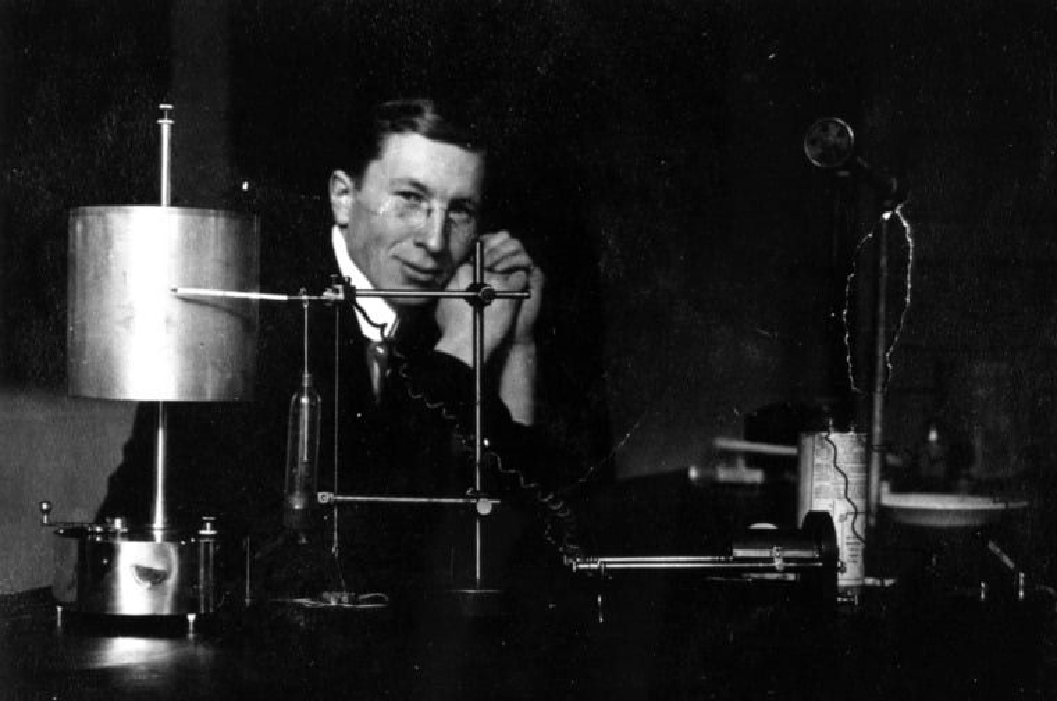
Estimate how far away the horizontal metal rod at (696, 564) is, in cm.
260.2
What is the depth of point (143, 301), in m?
2.583
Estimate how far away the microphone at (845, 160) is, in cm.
270.2
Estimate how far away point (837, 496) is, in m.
2.707
